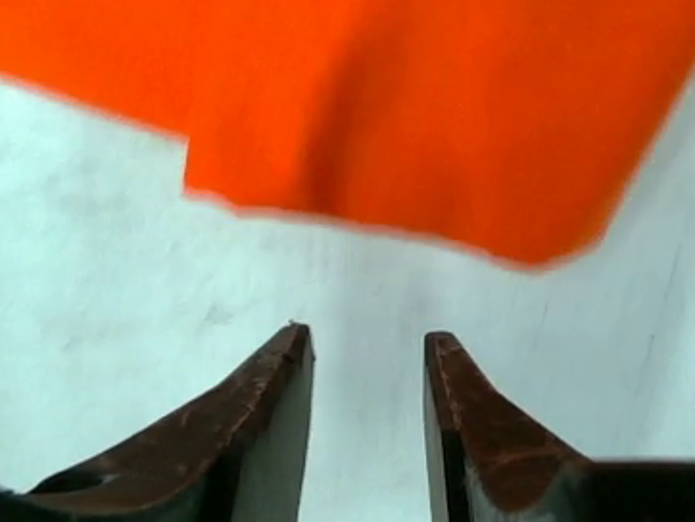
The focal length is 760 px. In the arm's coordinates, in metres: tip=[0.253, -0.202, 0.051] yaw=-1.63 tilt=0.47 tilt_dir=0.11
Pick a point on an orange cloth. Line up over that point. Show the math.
Orange cloth: at (429, 16)
Where the gripper would land: (387, 268)
Error right in the picture ≈ 0.010 m
Error up in the picture ≈ 0.061 m
Picture right, in the arm's axes = (cos(yaw), sin(yaw)) = (cos(-1.63), sin(-1.63)) = (-0.059, -0.998)
Picture up, in the arm's axes = (-sin(yaw), cos(yaw)) = (0.998, -0.059)
Move = error right × picture right + error up × picture up = 0.010 × (-0.059, -0.998) + 0.061 × (0.998, -0.059) = (0.060, -0.014) m
Goal = tip + move = (0.253, -0.202) + (0.060, -0.014) = (0.313, -0.216) m
Length of the move = √(0.060² + (-0.014)²) = 0.062 m
Lined up to begin with (within 0.02 m)? 0.062 ≥ 0.02, so no
